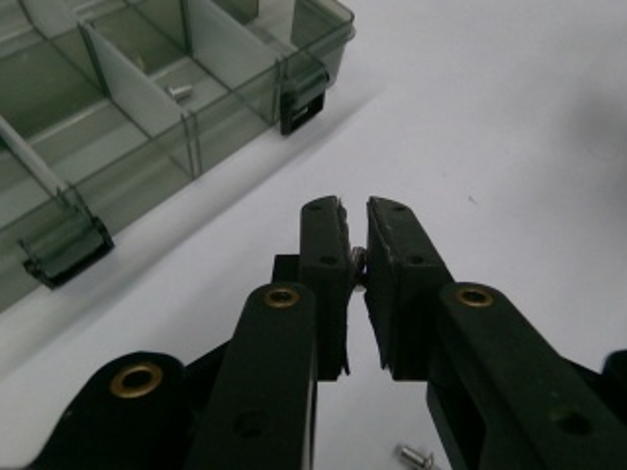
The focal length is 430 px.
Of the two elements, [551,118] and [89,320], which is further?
[551,118]

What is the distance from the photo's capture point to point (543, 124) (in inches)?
9.55

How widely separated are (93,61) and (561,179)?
0.771 feet

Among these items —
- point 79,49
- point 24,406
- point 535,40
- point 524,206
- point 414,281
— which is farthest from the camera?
point 535,40

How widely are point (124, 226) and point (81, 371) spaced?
0.057 m

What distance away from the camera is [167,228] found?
17.8 centimetres

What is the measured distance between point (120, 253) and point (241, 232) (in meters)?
0.049

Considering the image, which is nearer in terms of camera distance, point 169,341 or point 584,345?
point 169,341

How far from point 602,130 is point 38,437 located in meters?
0.312

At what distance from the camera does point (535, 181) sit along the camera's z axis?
22.1cm

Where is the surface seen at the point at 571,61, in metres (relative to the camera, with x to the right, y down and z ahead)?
(0.171, -0.115, 0.275)

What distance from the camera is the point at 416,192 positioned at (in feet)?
0.675

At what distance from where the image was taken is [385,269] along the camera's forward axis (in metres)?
0.083

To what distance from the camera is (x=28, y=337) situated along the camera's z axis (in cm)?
15.1

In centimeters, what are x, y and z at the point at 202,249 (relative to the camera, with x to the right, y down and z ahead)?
(-4.5, 0.6, 17.6)

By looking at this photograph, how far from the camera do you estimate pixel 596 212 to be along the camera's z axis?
21.7 centimetres

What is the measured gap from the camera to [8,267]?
0.134m

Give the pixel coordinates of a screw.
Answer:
[359,263]

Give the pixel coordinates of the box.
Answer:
[179,93]
